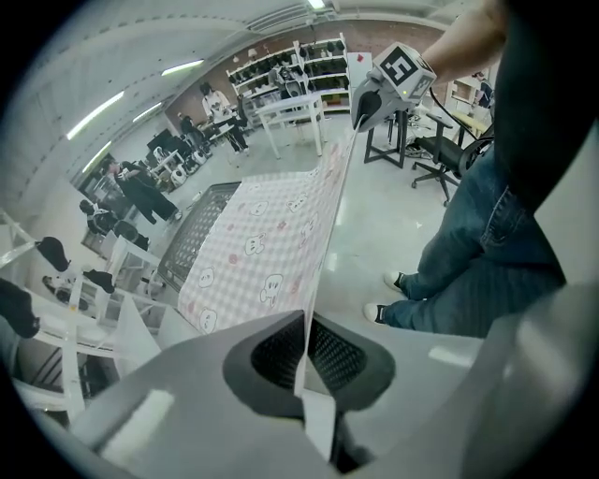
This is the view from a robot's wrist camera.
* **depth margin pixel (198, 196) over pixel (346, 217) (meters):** 0.9
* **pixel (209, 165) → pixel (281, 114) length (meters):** 2.2
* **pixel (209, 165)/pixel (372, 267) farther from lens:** pixel (209, 165)
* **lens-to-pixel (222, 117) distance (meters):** 1.8
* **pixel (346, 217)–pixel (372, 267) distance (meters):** 0.5
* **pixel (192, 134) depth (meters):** 3.0
